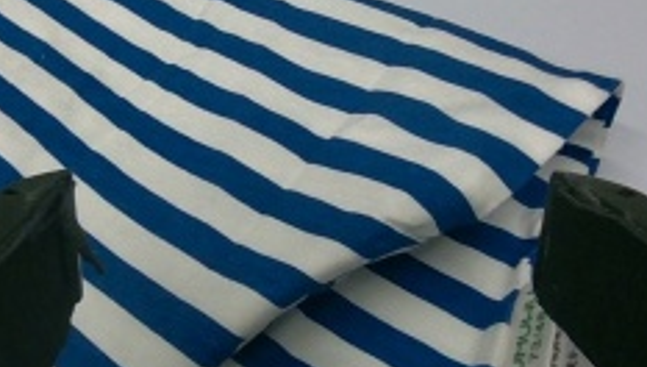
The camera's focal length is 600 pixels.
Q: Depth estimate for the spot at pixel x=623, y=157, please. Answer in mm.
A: Its depth is about 176 millimetres.
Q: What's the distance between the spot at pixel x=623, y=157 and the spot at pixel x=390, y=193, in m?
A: Estimated: 0.077 metres.
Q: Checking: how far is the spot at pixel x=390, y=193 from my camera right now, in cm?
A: Maybe 13.9 centimetres.
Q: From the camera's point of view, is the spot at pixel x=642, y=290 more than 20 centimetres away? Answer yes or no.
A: no
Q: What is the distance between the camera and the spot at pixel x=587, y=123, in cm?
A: Depth: 17.8 centimetres.
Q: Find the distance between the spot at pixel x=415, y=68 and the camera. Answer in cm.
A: 16.4 centimetres.
